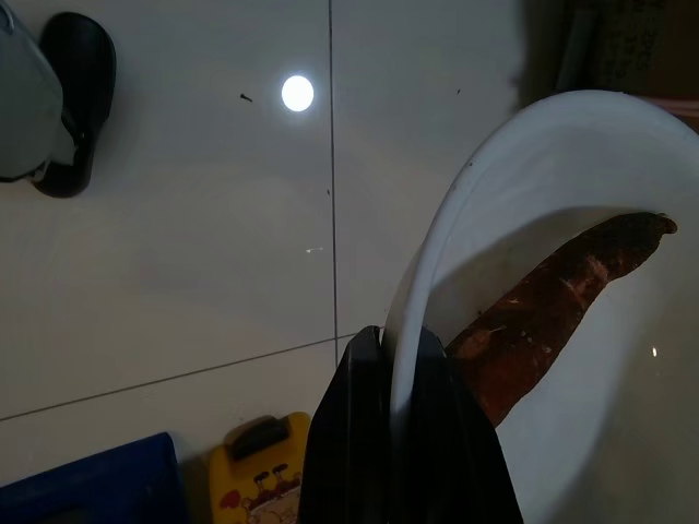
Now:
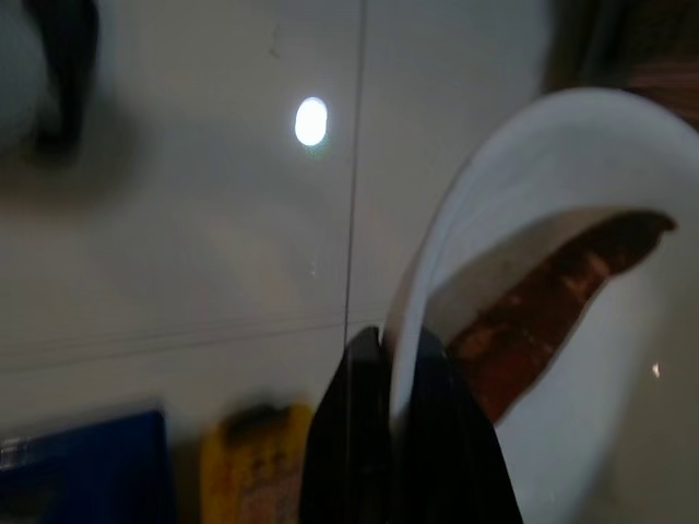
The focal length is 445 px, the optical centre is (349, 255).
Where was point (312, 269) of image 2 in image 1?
[301, 293]
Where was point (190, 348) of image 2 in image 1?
[192, 377]
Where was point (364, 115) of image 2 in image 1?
[341, 146]
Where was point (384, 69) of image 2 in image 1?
[359, 100]
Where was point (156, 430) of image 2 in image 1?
[166, 450]
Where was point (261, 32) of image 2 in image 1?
[233, 80]
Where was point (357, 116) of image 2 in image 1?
[335, 148]
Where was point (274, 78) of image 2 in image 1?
[250, 122]
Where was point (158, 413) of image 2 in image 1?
[167, 433]
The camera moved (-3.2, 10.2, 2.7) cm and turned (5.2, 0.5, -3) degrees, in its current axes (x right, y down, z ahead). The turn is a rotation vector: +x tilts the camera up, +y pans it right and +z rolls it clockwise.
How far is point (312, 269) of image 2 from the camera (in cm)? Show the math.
In image 1: (301, 293)
Lens distortion: small
With the camera's turn undone = (301, 293) rotated by (-5.2, -0.5, 3) degrees = (293, 331)
Parallax in y = 331 − 269 = 62 px
Pixels from centre = 331 − 255 = 76 px
Depth = (focal length × move down − pixels from centre × move ahead) / parallax = (445 × 10.2 − 76 × 2.7) / 62 = (4539 − 205.2) / 62 = 4333.8 / 62 = 69.9 cm
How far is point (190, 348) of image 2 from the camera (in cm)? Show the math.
In image 1: (192, 377)
Lens distortion: small
With the camera's turn undone = (192, 377) rotated by (-5.2, -0.5, 3) degrees = (176, 413)
Parallax in y = 413 − 348 = 65 px
Pixels from centre = 413 − 255 = 158 px
Depth = (focal length × move down − pixels from centre × move ahead) / parallax = (445 × 10.2 − 158 × 2.7) / 65 = (4539 − 426.6) / 65 = 4112.4 / 65 = 63.3 cm
